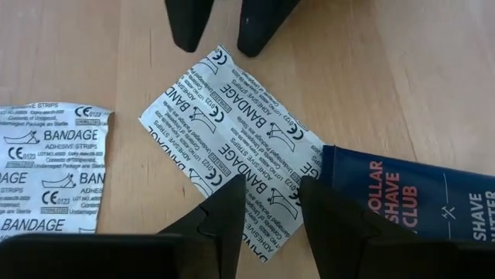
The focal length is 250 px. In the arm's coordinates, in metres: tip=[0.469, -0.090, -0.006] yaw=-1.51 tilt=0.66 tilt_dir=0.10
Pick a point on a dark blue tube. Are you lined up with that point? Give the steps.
Dark blue tube: at (409, 202)
Spot straight below the gripper: (272, 185)
Offset right in the picture ≈ 0.048 m
Offset up in the picture ≈ -0.009 m
Picture right, in the arm's axes = (cos(yaw), sin(yaw)) = (cos(-1.51), sin(-1.51)) = (0.061, -0.998)
Picture up, in the arm's axes = (-sin(yaw), cos(yaw)) = (0.998, 0.061)
Move = offset right · picture right + offset up · picture up = 0.048 · (0.061, -0.998) + (-0.009) · (0.998, 0.061) = (-0.006, -0.048) m
Goal = tip + move = (0.469, -0.090) + (-0.006, -0.048) = (0.463, -0.138) m
Length of the move = √((-0.006)² + (-0.048)²) = 0.048 m
Lined up (within 0.02 m)? 0.048 ≥ 0.02, so no
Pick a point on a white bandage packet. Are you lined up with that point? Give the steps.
White bandage packet: at (231, 143)
Spot straight below the gripper: (272, 185)
Offset right in the picture ≈ -0.018 m
Offset up in the picture ≈ 0.018 m
Picture right, in the arm's axes = (cos(yaw), sin(yaw)) = (cos(-1.51), sin(-1.51)) = (0.061, -0.998)
Picture up, in the arm's axes = (-sin(yaw), cos(yaw)) = (0.998, 0.061)
Move = offset right · picture right + offset up · picture up = -0.018 · (0.061, -0.998) + 0.018 · (0.998, 0.061) = (0.017, 0.019) m
Goal = tip + move = (0.469, -0.090) + (0.017, 0.019) = (0.486, -0.071) m
Length of the move = √(0.017² + 0.019²) = 0.025 m
Lined up (within 0.02 m)? 0.025 ≥ 0.02, so no
